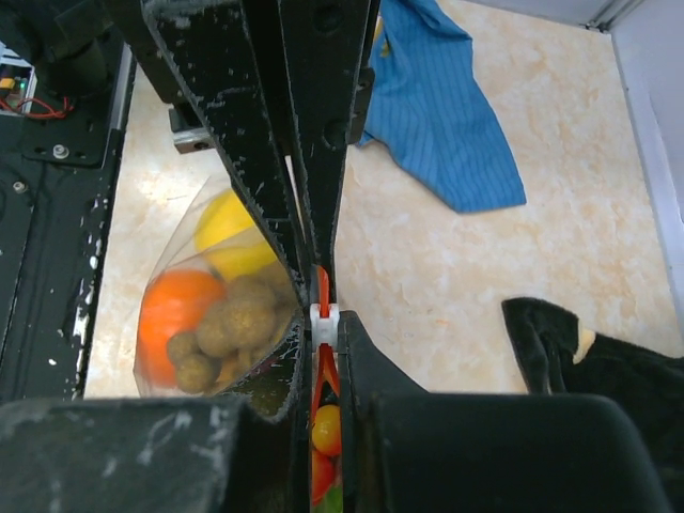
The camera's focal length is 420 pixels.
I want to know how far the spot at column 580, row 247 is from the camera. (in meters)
Somewhere near 0.547 meters.
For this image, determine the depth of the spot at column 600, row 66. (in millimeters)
It's 661 millimeters away.
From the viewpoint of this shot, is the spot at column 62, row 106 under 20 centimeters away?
No
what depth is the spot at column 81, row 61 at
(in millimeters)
Around 390 millimeters.
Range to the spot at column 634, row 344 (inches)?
I'd estimate 18.8 inches.
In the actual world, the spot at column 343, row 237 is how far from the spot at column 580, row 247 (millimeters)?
roughly 323 millimeters
